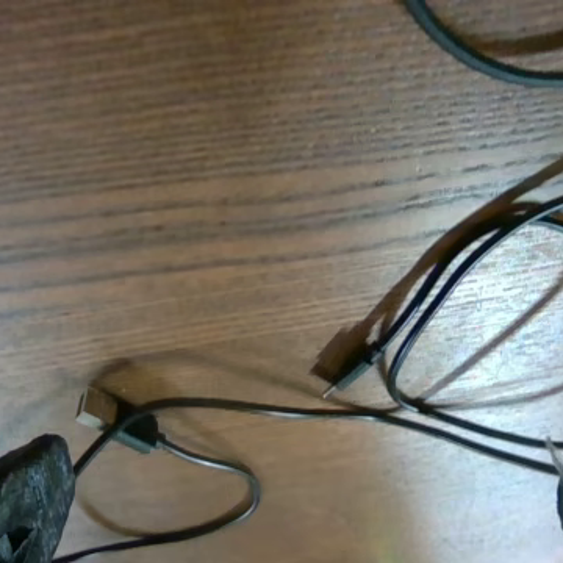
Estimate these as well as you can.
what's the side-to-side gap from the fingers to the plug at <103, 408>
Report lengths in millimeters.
Left by 75 mm.
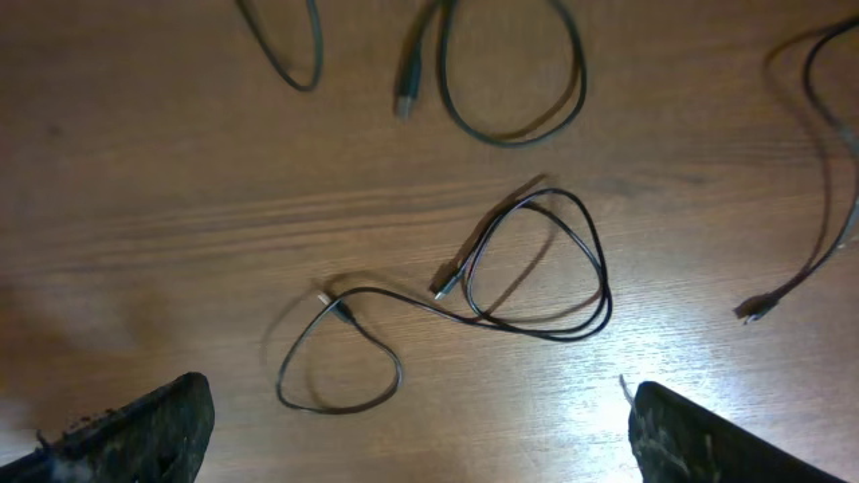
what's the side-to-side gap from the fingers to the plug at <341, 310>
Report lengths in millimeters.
Left by 63 mm.
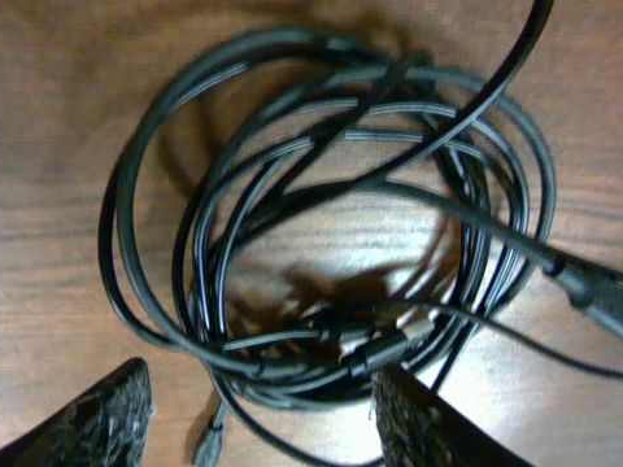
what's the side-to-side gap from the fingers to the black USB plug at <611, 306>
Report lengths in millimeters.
Right by 88 mm.
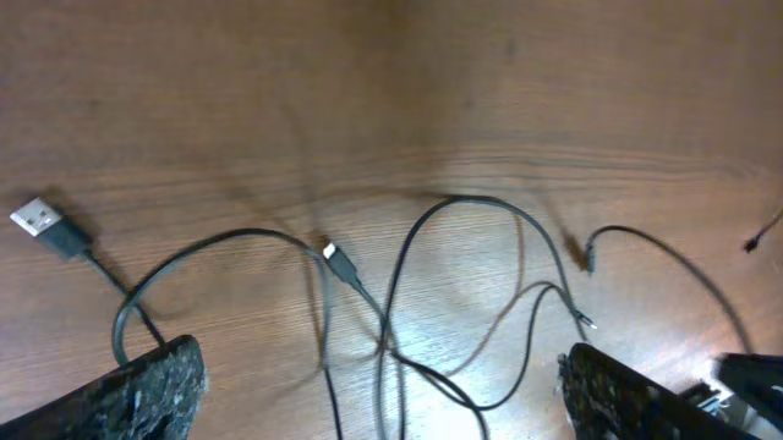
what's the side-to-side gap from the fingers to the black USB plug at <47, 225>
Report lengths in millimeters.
Left by 147 mm.
